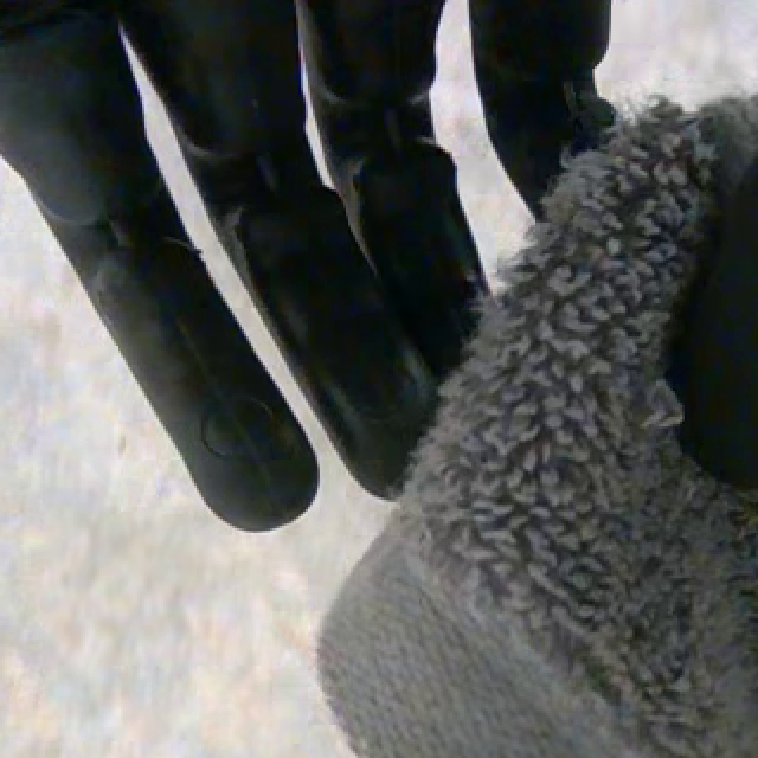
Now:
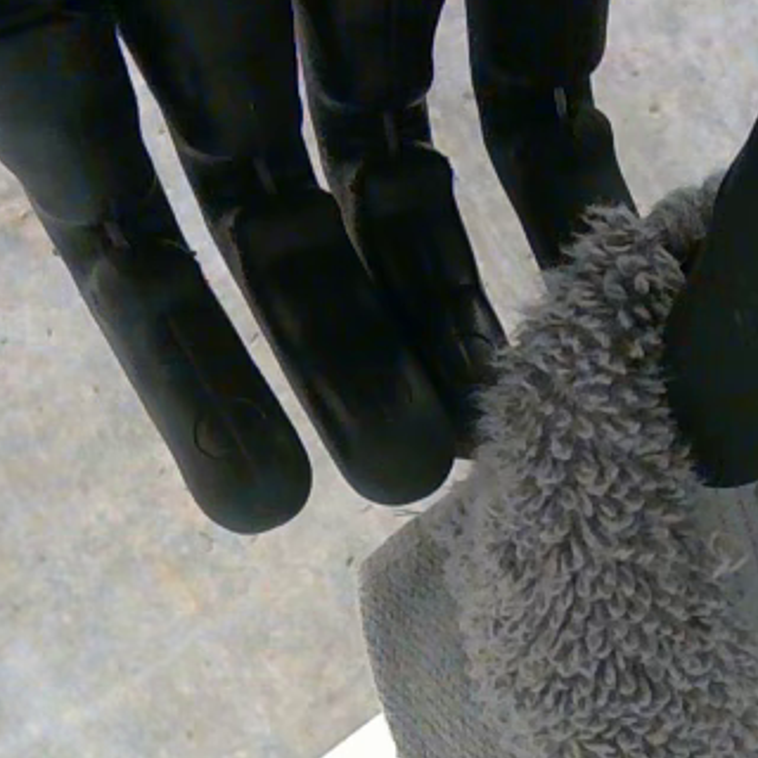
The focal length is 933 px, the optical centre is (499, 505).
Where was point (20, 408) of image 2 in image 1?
out of view
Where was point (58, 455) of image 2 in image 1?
out of view
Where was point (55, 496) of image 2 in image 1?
out of view
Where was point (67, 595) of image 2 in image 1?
out of view
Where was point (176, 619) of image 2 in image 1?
out of view
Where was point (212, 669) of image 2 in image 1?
out of view
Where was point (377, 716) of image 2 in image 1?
out of view
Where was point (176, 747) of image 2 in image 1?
out of view
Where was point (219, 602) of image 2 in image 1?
out of view
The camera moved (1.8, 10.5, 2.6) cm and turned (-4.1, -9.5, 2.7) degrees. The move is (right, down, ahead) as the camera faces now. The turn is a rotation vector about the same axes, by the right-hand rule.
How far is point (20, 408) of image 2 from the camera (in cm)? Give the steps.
Same point in image 1: out of view, so can't triangulate
Depth ≈ 59.5 cm
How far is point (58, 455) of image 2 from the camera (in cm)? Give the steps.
Same point in image 1: out of view, so can't triangulate
Depth ≈ 60.1 cm
